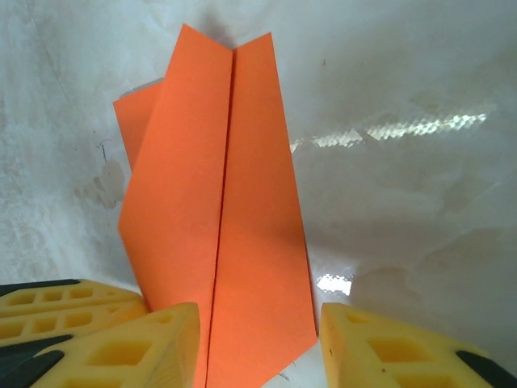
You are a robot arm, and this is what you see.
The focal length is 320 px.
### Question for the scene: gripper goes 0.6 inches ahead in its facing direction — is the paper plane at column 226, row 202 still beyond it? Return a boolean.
True

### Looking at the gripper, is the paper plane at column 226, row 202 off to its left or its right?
Left.

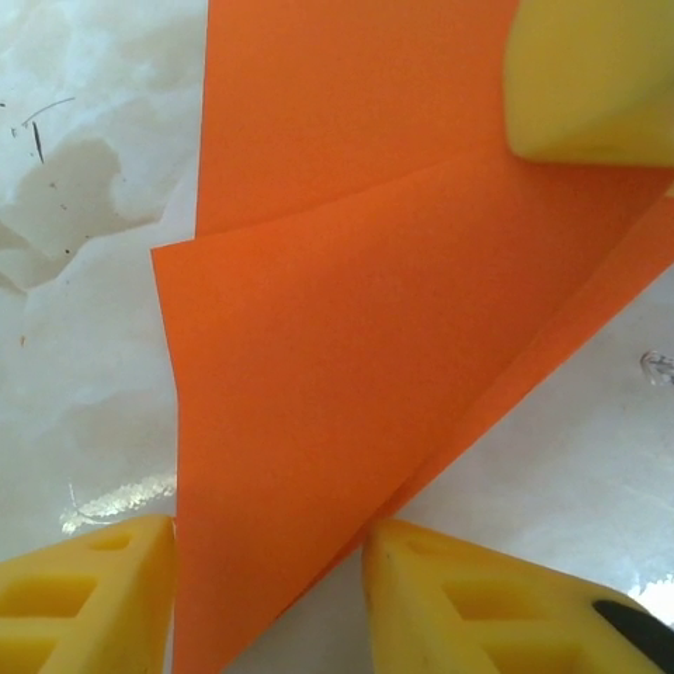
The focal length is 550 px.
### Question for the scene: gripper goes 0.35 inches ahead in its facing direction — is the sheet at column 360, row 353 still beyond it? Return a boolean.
True

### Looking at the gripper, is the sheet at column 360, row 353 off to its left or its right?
Right.

